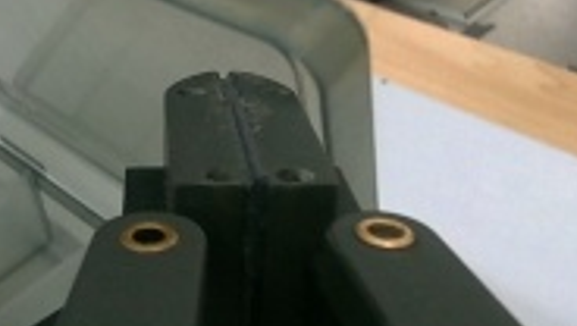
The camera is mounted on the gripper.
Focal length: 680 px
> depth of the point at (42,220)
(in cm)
27.0 cm
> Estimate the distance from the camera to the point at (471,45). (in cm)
45.0 cm
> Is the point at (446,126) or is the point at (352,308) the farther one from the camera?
The point at (446,126)
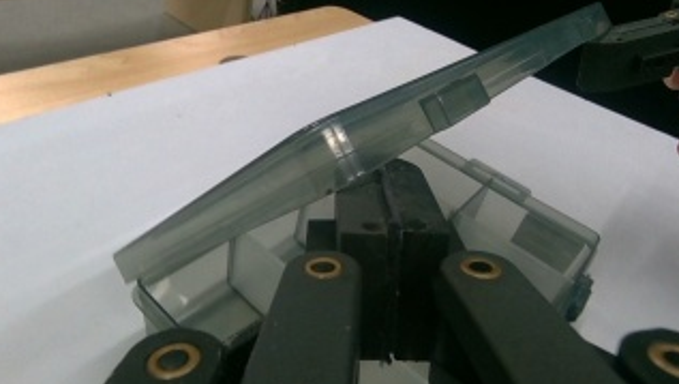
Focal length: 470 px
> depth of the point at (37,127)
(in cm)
29.3 cm
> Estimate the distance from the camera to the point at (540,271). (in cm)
22.4 cm
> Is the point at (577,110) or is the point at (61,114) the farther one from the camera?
The point at (577,110)
